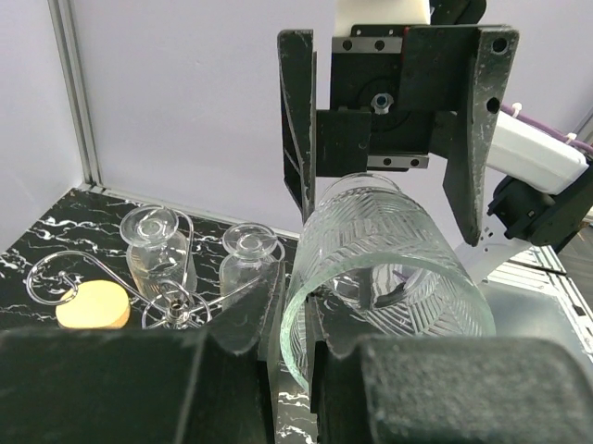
Between the spot at (x=400, y=371) and the spot at (x=105, y=311), what's closest to the camera? Reply in plain English. Out of the spot at (x=400, y=371) and the spot at (x=105, y=311), closest to the camera is the spot at (x=400, y=371).
Estimate the distance from the camera to the spot at (x=336, y=91). Reply in plain English. The depth of the spot at (x=336, y=91) is 24.8 cm.
Depth of the spot at (x=271, y=169) minus depth of the spot at (x=523, y=146)? Reply in plain English. The spot at (x=271, y=169) is farther from the camera than the spot at (x=523, y=146) by 46.4 cm.
